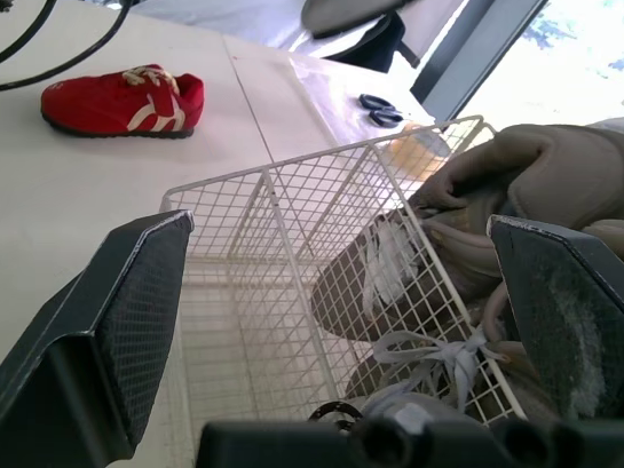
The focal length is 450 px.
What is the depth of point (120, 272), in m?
0.067
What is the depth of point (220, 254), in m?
0.416
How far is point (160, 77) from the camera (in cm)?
45.5
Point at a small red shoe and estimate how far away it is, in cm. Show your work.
Location: (139, 102)
Endpoints: (41, 99), (203, 101)
Apparent span = √((203 - 41)² + (101 - 99)²) = 162 px
Physical span ≈ 15.9 cm
Distance from the camera = focal length × physical span / apparent span = 450 × 15.9 / 162 = 44.2 cm
